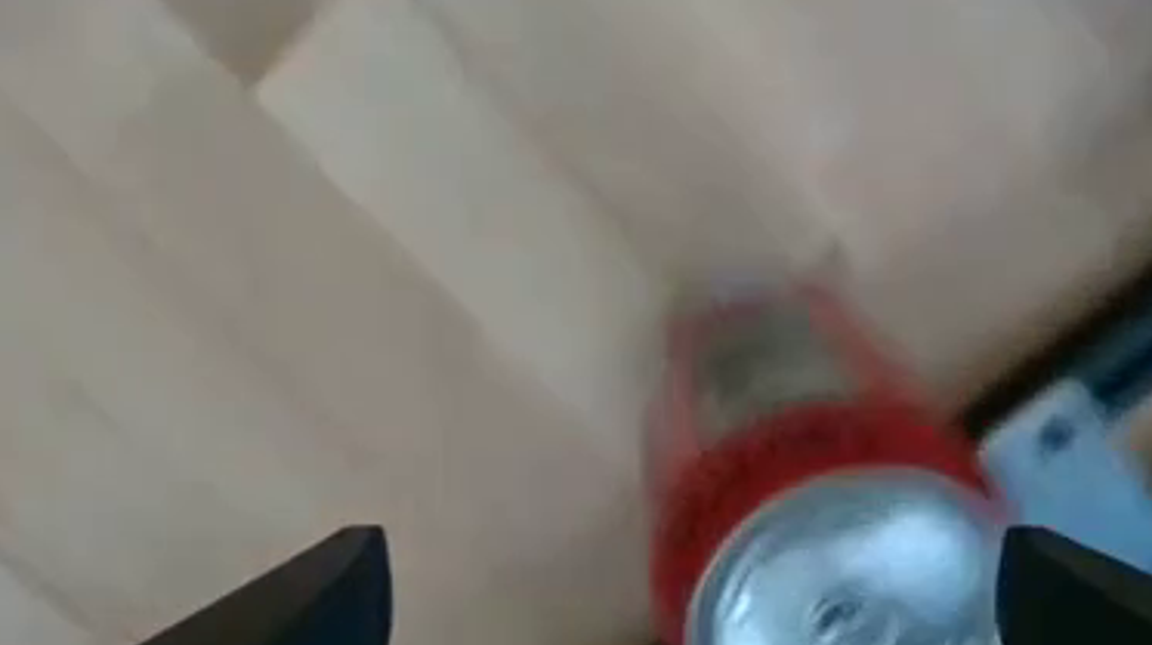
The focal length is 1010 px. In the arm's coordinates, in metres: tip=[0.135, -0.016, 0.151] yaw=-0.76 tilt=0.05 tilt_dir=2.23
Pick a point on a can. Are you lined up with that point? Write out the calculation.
Can: at (829, 544)
Where the gripper would land: (681, 266)
Error right in the picture ≈ 0.021 m
Error up in the picture ≈ -0.018 m
Picture right, in the arm's axes = (cos(yaw), sin(yaw)) = (cos(-0.76), sin(-0.76)) = (0.725, -0.689)
Picture up, in the arm's axes = (-sin(yaw), cos(yaw)) = (0.689, 0.725)
Move = error right * picture right + error up * picture up = 0.021 * (0.725, -0.689) + (-0.018) * (0.689, 0.725) = (0.003, -0.028) m
Target = tip + move = (0.135, -0.016) + (0.003, -0.028) = (0.138, -0.044) m
Length of the move = sqrt(0.003^2 + (-0.028)^2) = 0.028 m
Lined up (within 0.02 m)? 0.028 >= 0.02, so no
